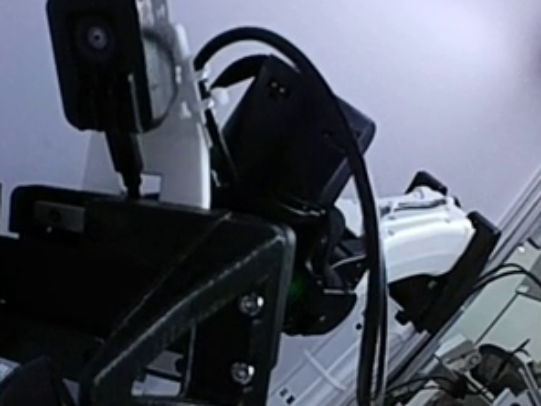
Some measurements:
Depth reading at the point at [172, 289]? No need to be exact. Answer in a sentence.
The camera is 15 cm from the point at [172, 289].
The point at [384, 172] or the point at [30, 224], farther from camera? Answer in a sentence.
That would be the point at [384, 172].
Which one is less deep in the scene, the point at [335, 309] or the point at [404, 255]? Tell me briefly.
The point at [335, 309], it seems.
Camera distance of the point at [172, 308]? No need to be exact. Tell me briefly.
Looks like 14 cm.
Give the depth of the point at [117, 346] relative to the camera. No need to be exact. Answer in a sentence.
I'd say 13 cm.
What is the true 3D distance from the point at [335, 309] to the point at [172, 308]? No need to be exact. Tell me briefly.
Approximately 20 cm.
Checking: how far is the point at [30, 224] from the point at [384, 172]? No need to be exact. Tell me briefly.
roughly 59 cm
